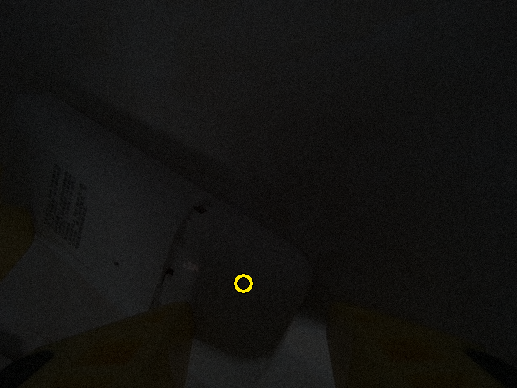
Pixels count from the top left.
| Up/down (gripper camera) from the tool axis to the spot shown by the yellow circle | up |
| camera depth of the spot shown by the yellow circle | 9 centimetres |
